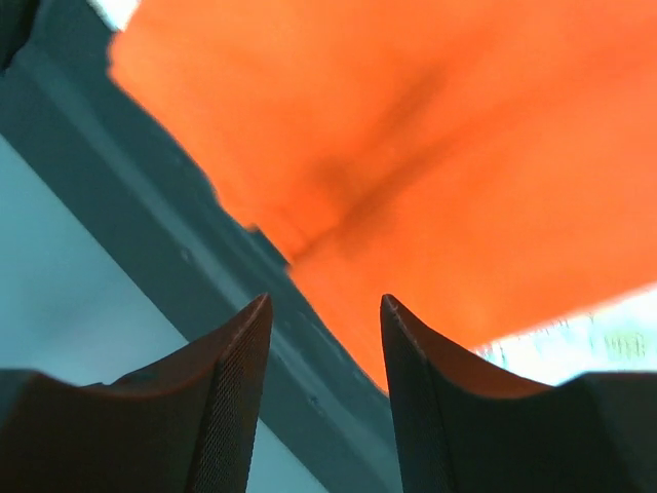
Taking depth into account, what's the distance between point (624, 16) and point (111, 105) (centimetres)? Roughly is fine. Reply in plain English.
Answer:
Around 23 centimetres, point to point.
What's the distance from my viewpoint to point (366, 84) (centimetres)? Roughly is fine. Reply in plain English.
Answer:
Roughly 17 centimetres.
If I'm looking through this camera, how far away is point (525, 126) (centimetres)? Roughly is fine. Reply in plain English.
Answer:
It's about 15 centimetres away.
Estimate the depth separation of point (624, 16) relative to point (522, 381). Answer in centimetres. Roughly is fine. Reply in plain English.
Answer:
6 centimetres, approximately.
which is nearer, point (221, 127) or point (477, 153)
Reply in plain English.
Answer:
Point (477, 153), it seems.
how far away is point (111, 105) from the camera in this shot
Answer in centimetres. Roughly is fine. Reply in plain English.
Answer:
Close to 22 centimetres.
